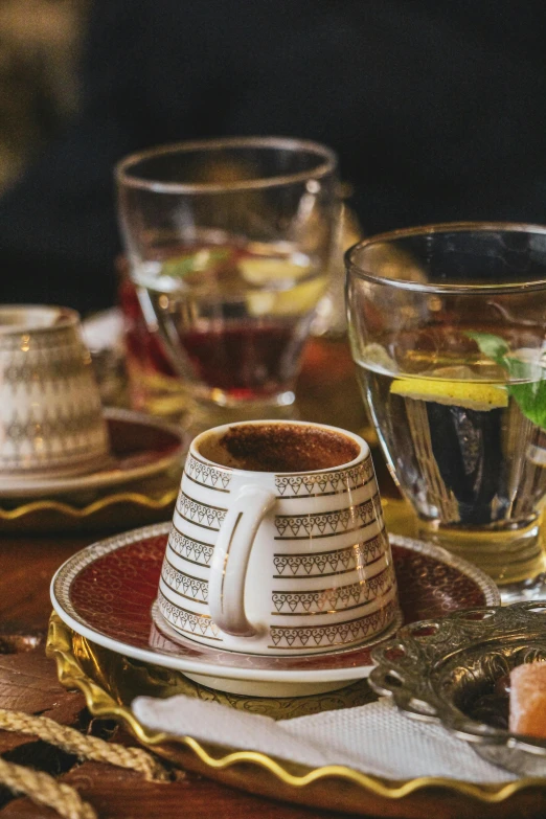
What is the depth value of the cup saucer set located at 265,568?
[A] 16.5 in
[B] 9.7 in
[A]
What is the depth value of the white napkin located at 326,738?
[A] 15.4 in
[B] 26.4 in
[A]
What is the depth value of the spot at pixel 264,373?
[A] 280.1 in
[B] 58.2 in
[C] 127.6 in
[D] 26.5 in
[D]
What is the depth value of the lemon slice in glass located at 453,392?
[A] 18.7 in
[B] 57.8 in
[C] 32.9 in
[A]
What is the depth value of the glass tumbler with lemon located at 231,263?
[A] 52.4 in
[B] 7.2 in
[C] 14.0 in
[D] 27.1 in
[D]
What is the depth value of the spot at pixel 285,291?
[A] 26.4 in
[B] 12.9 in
[A]
